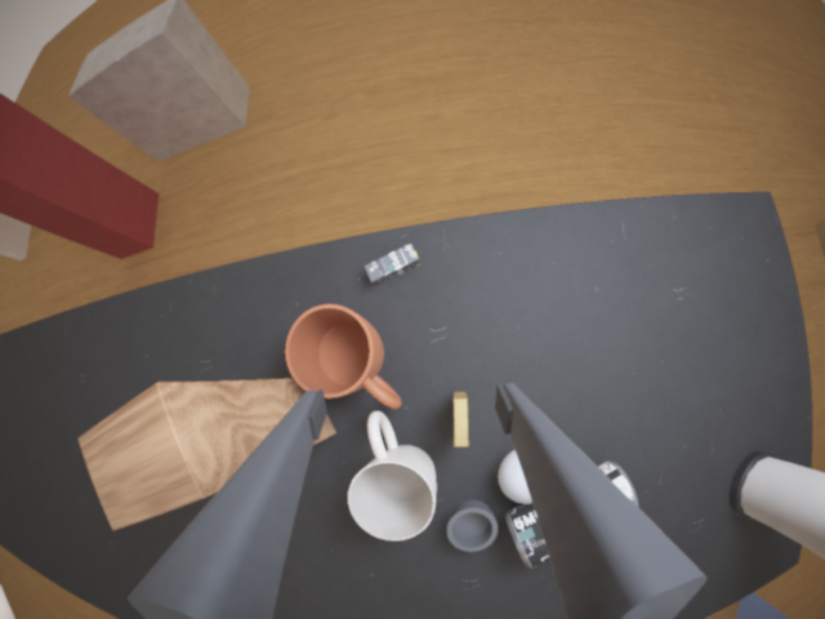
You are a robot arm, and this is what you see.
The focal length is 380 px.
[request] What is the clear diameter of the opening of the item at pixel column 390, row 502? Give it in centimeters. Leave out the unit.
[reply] 7.0
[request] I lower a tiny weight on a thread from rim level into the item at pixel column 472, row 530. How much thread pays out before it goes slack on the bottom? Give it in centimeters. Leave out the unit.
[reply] 2.4
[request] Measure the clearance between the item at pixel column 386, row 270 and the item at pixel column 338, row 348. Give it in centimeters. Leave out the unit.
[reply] 3.7
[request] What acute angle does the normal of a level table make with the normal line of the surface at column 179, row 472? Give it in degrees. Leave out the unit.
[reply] 0
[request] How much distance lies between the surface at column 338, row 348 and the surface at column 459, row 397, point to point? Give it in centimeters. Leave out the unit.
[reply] 14.9
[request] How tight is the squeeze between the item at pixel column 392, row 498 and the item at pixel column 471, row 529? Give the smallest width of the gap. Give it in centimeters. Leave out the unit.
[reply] 2.9
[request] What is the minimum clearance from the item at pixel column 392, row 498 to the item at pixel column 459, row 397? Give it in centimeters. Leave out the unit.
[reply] 3.3
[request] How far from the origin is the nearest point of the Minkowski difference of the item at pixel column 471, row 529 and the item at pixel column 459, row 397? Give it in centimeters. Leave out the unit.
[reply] 7.4
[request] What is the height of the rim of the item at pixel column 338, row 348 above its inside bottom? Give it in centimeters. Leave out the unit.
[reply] 6.8
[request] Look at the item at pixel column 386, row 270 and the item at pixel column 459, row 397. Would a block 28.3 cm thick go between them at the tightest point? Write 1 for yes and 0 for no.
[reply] 0
